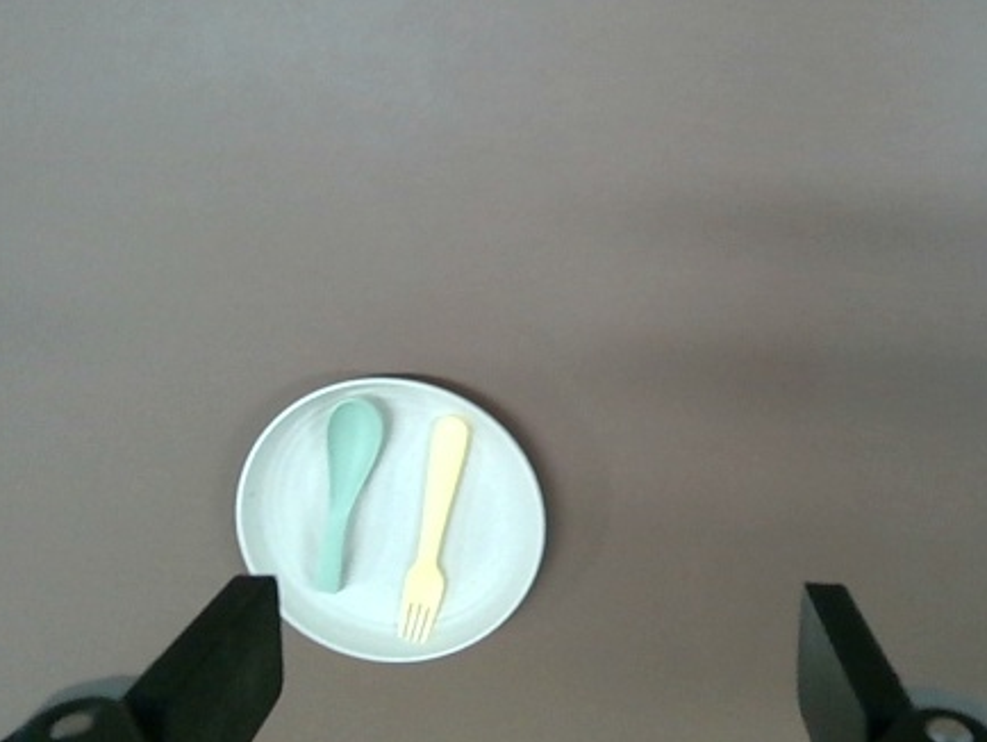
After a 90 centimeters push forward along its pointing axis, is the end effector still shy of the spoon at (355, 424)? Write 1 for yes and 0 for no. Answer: 0
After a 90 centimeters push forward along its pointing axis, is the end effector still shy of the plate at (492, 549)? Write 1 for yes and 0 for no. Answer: 0
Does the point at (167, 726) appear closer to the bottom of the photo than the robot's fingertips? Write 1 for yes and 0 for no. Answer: 1.
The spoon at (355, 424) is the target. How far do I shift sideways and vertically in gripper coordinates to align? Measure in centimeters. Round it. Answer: To line the gripper up with the spoon at (355, 424) in its own frame, it should move 15 centimeters to the left and 5 centimeters down.
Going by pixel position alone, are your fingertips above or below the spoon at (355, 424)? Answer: The fingertips appear below the spoon at (355, 424) in the camera image.
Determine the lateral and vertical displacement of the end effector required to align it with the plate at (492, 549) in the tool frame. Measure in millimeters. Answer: The in-plane displacement from the gripper axis to the plate at (492, 549) amounts to 62 millimeters to the left and 143 millimeters down.
